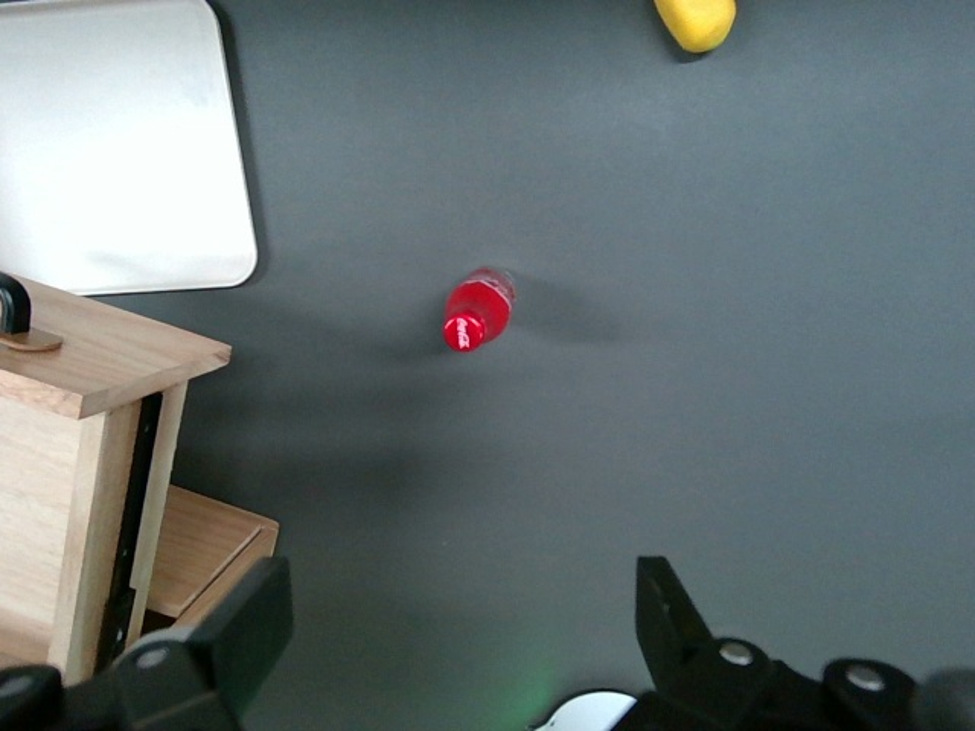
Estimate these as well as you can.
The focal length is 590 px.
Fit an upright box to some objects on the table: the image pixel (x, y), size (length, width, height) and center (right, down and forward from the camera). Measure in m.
- red bottle: [477, 311]; [0.044, 0.042, 0.189]; [-0.001, -0.058, 0.490] m

